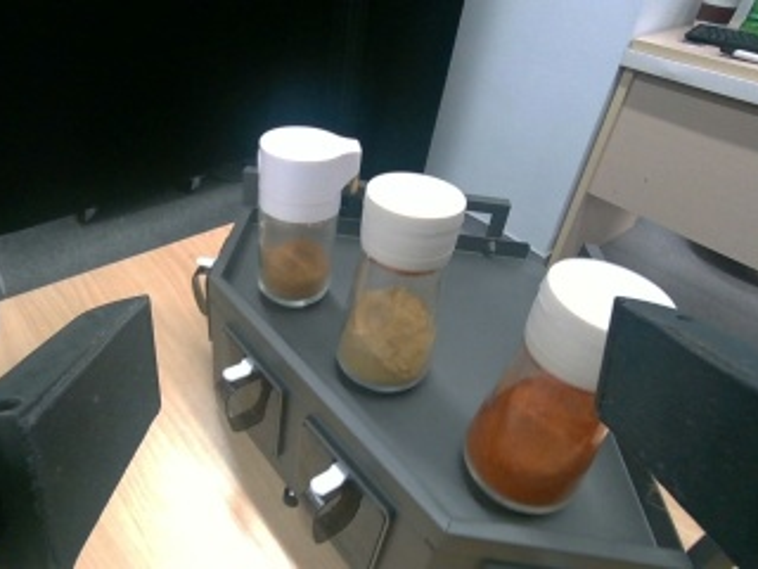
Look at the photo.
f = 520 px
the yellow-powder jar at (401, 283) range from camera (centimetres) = 30
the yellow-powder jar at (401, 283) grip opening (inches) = 2
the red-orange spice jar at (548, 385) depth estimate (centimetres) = 25
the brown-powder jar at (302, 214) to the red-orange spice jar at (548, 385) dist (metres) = 0.20
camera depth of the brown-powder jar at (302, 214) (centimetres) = 36
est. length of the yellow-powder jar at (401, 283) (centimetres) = 15
